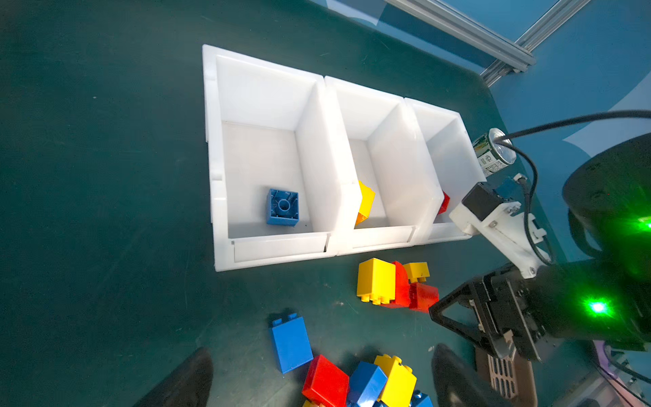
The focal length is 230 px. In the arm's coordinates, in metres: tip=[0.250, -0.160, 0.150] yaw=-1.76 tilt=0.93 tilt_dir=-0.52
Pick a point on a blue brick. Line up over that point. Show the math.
Blue brick: pixel (290, 338)
Spot straight below the gripper: (259, 333)
Gap right in the image ≈ 0.026 m
Gap up in the image ≈ -0.003 m
Image right, in the arm's axes = (cos(yaw), sin(yaw)) = (cos(-1.76), sin(-1.76)) = (-0.188, -0.982)
Image up, in the arm's axes = (-sin(yaw), cos(yaw)) = (0.982, -0.188)
Move = gap right × image right + gap up × image up = 0.026 × (-0.188, -0.982) + (-0.003) × (0.982, -0.188) = (-0.008, -0.025) m
Target = tip + move = (0.250, -0.160) + (-0.008, -0.025) = (0.242, -0.185) m
Length of the move = √((-0.008)² + (-0.025)²) = 0.026 m
Lined up before moving (within 0.02 m)? 0.026 ≥ 0.02, so no
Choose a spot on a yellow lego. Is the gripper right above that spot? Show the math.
Yellow lego: pixel (376, 277)
Spot straight below the gripper: (259, 333)
Gap right in the image ≈ 0.117 m
Gap up in the image ≈ 0.051 m
Image right, in the arm's axes = (cos(yaw), sin(yaw)) = (cos(-1.76), sin(-1.76)) = (-0.188, -0.982)
Image up, in the arm's axes = (-sin(yaw), cos(yaw)) = (0.982, -0.188)
Move = gap right × image right + gap up × image up = 0.117 × (-0.188, -0.982) + 0.051 × (0.982, -0.188) = (0.028, -0.124) m
Target = tip + move = (0.250, -0.160) + (0.028, -0.124) = (0.278, -0.284) m
Length of the move = √(0.028² + (-0.124)²) = 0.127 m
Lined up (within 0.02 m)? 0.127 ≥ 0.02, so no
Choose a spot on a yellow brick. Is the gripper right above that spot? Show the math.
Yellow brick: pixel (417, 269)
Spot straight below the gripper: (259, 333)
Gap right in the image ≈ 0.194 m
Gap up in the image ≈ 0.067 m
Image right, in the arm's axes = (cos(yaw), sin(yaw)) = (cos(-1.76), sin(-1.76)) = (-0.188, -0.982)
Image up, in the arm's axes = (-sin(yaw), cos(yaw)) = (0.982, -0.188)
Move = gap right × image right + gap up × image up = 0.194 × (-0.188, -0.982) + 0.067 × (0.982, -0.188) = (0.029, -0.203) m
Target = tip + move = (0.250, -0.160) + (0.029, -0.203) = (0.279, -0.363) m
Length of the move = √(0.029² + (-0.203)²) = 0.205 m
Lined up (within 0.02 m)? 0.205 ≥ 0.02, so no
